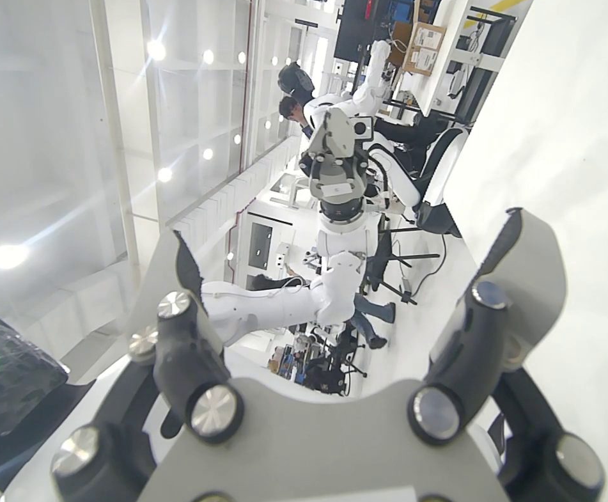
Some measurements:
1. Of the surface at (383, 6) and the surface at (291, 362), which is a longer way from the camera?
surface at (291, 362)
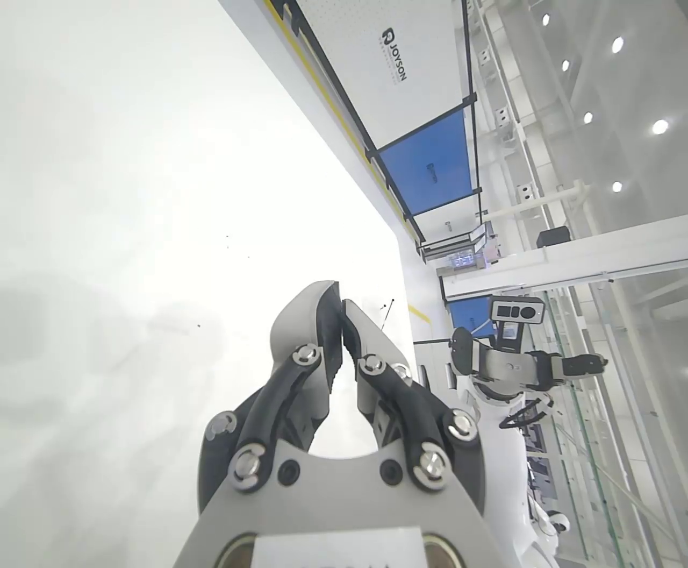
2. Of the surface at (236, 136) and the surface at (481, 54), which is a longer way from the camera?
surface at (481, 54)
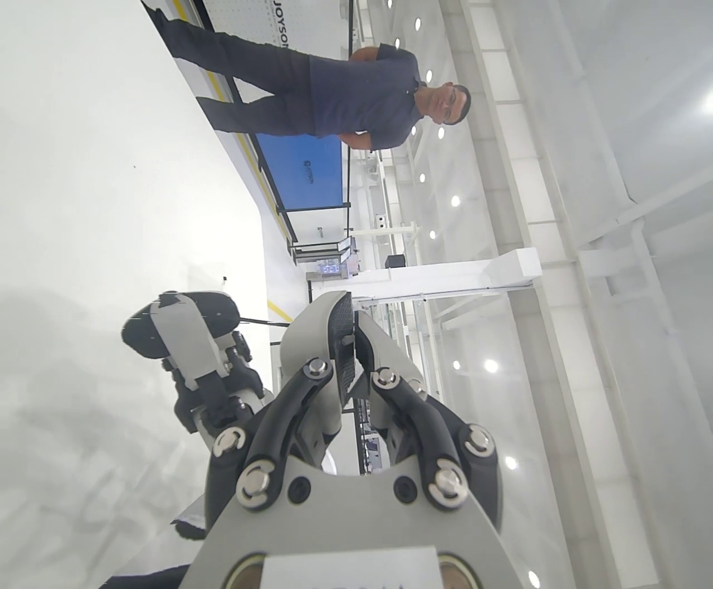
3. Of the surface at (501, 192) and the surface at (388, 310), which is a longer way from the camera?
surface at (388, 310)
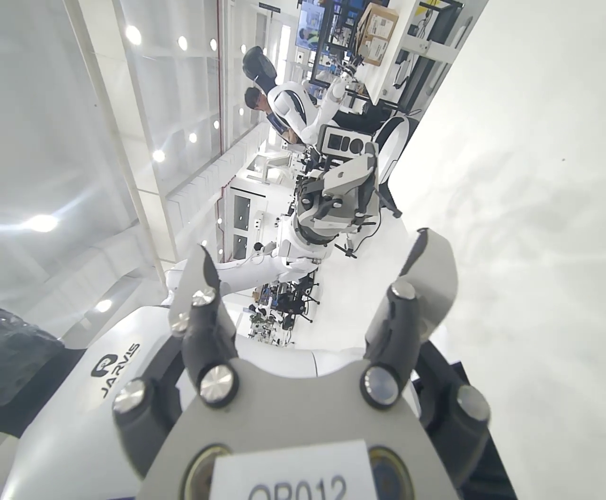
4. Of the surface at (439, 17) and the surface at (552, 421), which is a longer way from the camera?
surface at (439, 17)
